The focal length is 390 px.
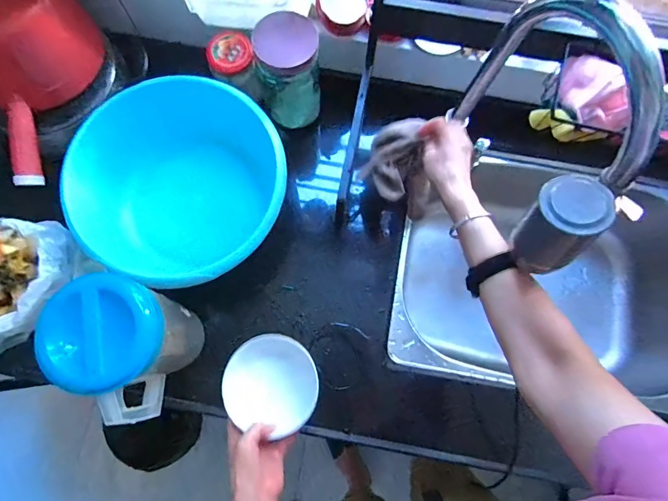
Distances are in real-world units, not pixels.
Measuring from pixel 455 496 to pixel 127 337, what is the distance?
83.6 cm

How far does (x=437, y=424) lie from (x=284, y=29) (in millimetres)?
631

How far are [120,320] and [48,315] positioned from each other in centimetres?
7.2

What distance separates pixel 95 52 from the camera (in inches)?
22.87

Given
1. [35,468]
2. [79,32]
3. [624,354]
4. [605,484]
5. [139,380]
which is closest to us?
[605,484]

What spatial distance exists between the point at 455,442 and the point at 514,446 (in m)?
0.084

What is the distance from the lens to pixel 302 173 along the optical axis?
0.724 meters

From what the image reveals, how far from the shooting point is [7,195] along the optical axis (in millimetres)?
705

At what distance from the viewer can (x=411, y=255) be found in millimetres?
867

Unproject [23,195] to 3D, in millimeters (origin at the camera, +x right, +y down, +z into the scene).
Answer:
(-585, -101, 723)

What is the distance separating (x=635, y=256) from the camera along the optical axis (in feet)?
2.566

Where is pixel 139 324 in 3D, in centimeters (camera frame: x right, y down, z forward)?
(-20.5, 7.9, 40.2)

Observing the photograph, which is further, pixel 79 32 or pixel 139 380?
pixel 79 32

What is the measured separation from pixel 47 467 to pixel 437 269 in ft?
4.770

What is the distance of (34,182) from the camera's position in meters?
0.560

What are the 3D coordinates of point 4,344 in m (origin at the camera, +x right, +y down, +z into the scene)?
(-0.492, 0.142, 0.564)

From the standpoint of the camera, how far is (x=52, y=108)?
1.862 ft

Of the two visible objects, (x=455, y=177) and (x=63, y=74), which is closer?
(x=455, y=177)

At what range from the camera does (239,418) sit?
48.4 centimetres

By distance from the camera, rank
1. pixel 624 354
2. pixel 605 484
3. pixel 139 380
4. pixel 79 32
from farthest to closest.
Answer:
pixel 624 354, pixel 79 32, pixel 139 380, pixel 605 484

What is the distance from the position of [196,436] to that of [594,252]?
1134 mm

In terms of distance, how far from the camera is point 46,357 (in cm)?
38.5
